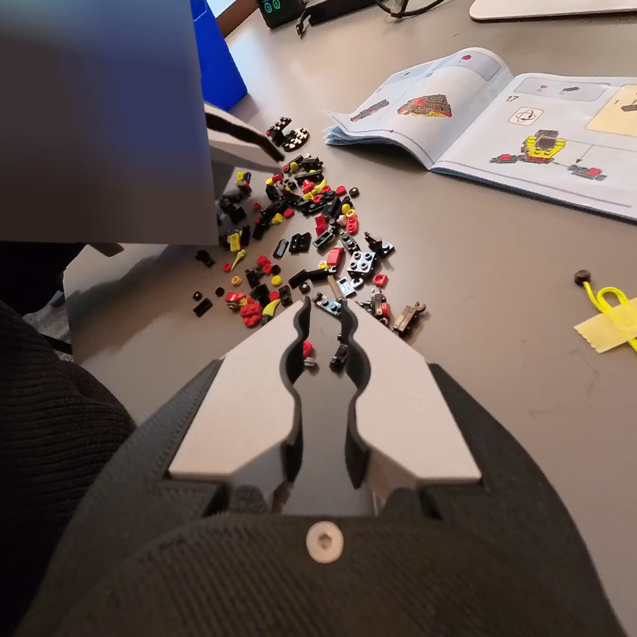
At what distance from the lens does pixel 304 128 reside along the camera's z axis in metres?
0.34

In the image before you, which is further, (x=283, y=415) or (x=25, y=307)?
(x=25, y=307)

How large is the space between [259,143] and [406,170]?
0.13 metres

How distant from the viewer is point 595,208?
0.16m

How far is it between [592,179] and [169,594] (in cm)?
24.9

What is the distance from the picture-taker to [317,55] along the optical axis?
42.8 centimetres

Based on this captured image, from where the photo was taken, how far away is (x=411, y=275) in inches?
7.75

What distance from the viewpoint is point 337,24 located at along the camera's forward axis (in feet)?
1.48

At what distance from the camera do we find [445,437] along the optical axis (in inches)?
2.73

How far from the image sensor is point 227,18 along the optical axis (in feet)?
2.21

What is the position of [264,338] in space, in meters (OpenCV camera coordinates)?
(-0.018, 0.007, 0.105)

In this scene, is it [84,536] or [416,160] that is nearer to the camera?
[84,536]

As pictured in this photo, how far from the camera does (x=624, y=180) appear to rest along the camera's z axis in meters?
0.17

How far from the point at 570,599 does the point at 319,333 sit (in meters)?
0.17

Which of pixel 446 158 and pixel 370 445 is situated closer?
pixel 370 445

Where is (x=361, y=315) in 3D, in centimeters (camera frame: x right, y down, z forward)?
(1.7, -0.1, 11.8)

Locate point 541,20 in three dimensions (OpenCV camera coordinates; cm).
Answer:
(18.8, -25.0, 26.4)

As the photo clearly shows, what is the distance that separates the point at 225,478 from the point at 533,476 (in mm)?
63

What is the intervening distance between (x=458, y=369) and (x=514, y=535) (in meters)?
0.11

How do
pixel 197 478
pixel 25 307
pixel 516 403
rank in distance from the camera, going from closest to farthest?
pixel 197 478 → pixel 516 403 → pixel 25 307

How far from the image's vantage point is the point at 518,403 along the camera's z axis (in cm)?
13.8

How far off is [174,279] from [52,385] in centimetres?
13.0

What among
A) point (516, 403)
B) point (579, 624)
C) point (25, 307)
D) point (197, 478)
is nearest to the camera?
point (579, 624)
